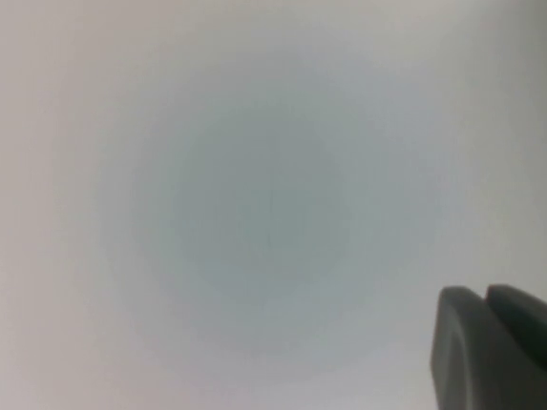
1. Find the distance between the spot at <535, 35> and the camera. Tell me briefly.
The spot at <535, 35> lies at roughly 0.283m from the camera.
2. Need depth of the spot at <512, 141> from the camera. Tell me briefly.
Along the camera's viewing axis, the spot at <512, 141> is 0.284m out.
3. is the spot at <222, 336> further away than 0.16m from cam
yes
